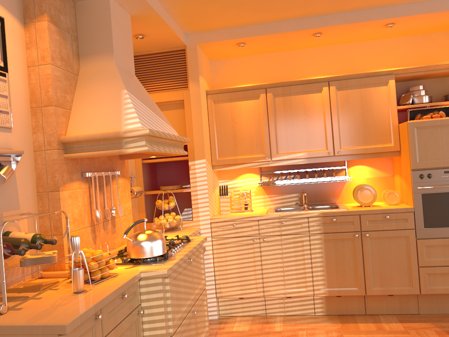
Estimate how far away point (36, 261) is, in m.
2.02
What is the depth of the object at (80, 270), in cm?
185.5
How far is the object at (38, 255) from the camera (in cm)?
202.2
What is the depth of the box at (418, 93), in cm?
377.1
